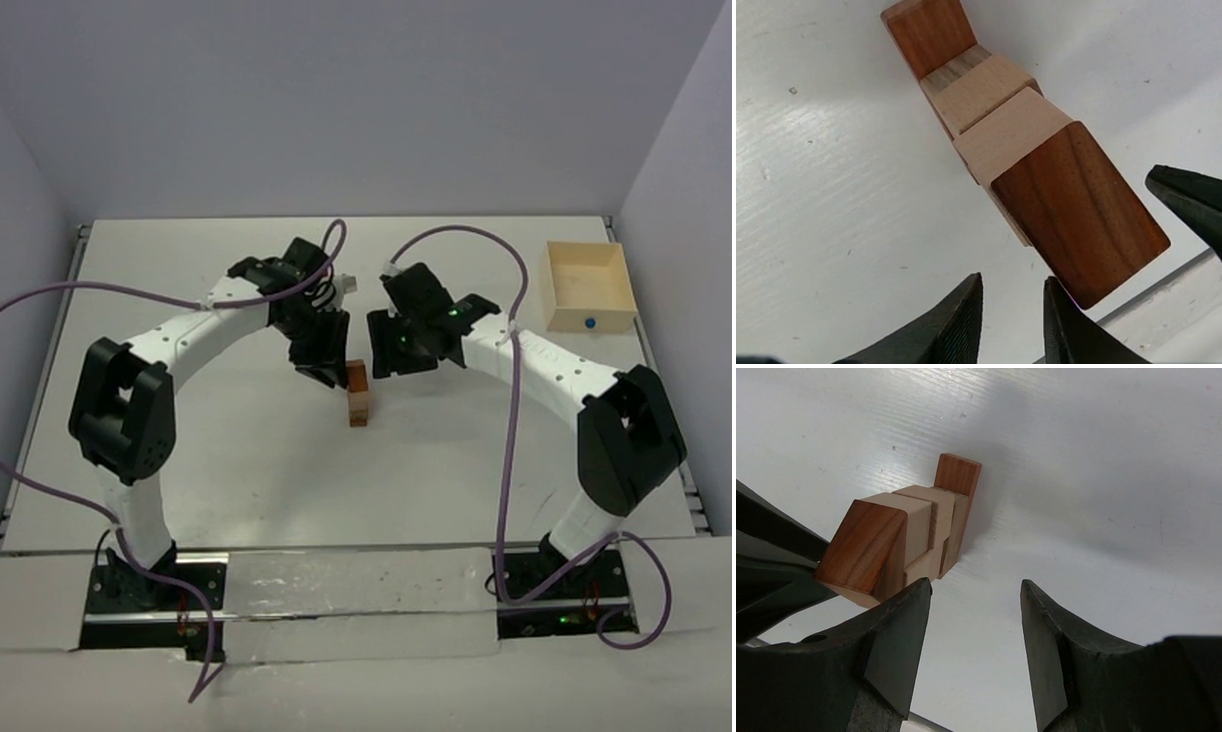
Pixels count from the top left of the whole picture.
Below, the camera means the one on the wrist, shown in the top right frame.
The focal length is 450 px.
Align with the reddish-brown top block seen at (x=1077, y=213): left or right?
right
